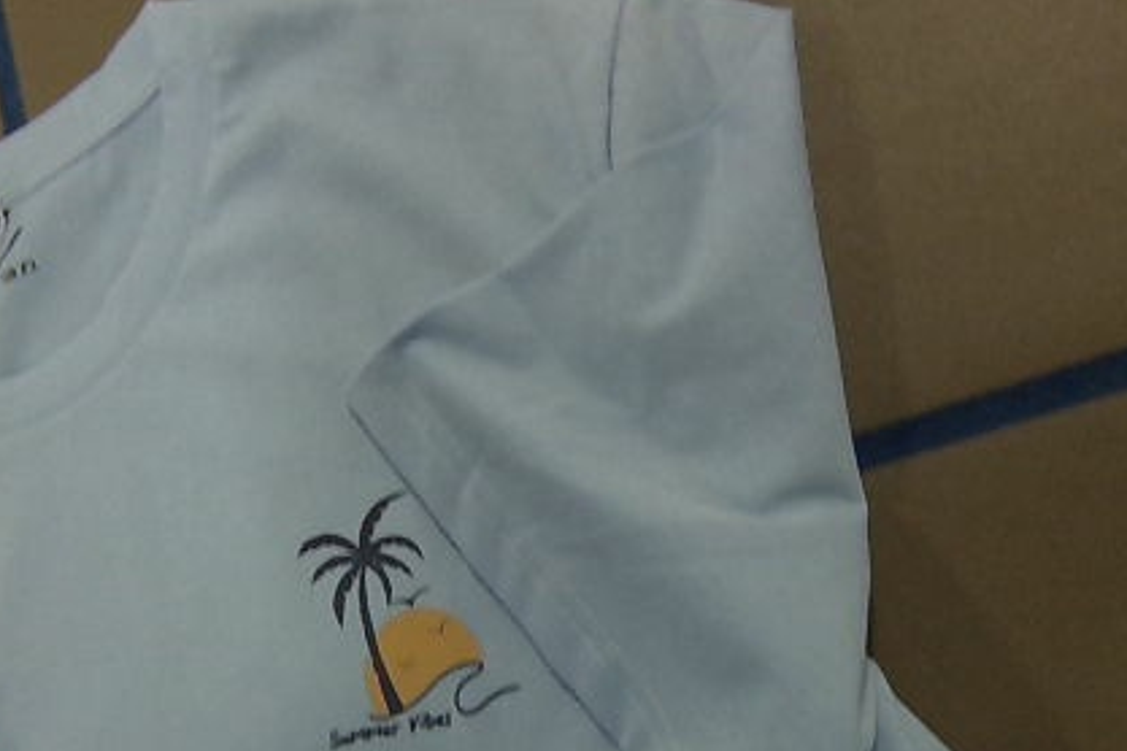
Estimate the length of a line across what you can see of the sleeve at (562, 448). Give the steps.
True size ≈ 12.5 cm
Edge pixels: (400, 473), (841, 406)
Apparent size = √((841 − 400)² + (473 − 406)²) = 446 px
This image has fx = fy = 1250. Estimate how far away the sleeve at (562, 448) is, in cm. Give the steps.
Distance = focal length × true size ÷ apparent size = 1250 × 12.5 ÷ 446 = 35.0 cm
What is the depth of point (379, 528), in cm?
36.5
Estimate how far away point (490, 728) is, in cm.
34.8
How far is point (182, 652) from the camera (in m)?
0.385
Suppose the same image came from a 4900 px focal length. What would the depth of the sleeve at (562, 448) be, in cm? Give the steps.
Distance = focal length × true size ÷ apparent size = 4900 × 12.5 ÷ 446 = 137.3 cm
